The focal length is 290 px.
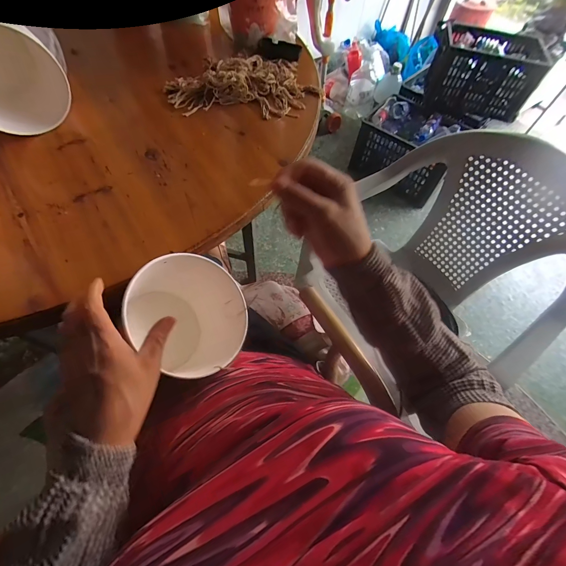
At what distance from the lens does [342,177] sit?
274 millimetres

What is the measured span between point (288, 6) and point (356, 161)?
98.7 cm

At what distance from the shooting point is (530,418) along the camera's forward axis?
1084mm

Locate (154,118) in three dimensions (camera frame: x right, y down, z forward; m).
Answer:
(-0.261, -0.334, 0.591)

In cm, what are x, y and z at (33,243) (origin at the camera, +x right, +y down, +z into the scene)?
(-36.9, -5.8, 42.8)

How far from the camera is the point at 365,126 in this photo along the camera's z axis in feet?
4.68

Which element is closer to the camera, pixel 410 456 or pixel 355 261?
pixel 410 456

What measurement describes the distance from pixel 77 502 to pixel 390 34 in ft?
8.89

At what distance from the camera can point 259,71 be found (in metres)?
0.65

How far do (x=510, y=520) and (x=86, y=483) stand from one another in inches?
11.20

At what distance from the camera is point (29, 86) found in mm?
564

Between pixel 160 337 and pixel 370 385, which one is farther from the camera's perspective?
pixel 370 385

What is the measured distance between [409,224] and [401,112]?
20.97 inches

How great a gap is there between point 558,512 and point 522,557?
4.0 cm

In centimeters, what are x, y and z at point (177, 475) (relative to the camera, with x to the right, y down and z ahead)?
(-9.2, 16.9, 25.2)

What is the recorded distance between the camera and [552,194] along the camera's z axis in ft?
1.93

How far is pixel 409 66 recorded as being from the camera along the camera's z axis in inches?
71.61

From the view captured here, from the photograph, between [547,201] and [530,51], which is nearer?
[547,201]

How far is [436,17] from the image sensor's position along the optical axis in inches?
79.22

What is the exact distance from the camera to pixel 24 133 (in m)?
0.53

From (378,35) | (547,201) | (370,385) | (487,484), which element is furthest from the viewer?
(378,35)

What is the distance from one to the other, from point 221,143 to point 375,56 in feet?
5.84

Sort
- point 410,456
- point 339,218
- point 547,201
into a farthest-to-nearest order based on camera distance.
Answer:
point 547,201, point 339,218, point 410,456
